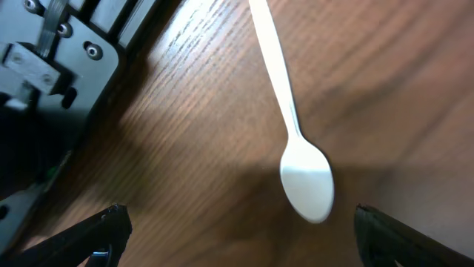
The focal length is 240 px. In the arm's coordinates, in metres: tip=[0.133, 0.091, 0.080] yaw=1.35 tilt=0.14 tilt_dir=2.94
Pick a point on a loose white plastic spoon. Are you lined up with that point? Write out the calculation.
Loose white plastic spoon: at (306, 182)
Going straight down, the gripper lands at: (238, 138)
Error right in the picture ≈ 0.056 m
Error up in the picture ≈ -0.036 m
Picture right, in the arm's axes = (cos(yaw), sin(yaw)) = (cos(1.35), sin(1.35)) = (0.219, 0.976)
Picture up, in the arm's axes = (-sin(yaw), cos(yaw)) = (-0.976, 0.219)
Move = error right * picture right + error up * picture up = 0.056 * (0.219, 0.976) + (-0.036) * (-0.976, 0.219) = (0.047, 0.047) m
Target = tip + move = (0.133, 0.091) + (0.047, 0.047) = (0.180, 0.138) m
Length of the move = sqrt(0.047^2 + 0.047^2) = 0.066 m
Lined up (within 0.02 m)? 0.066 >= 0.02, so no
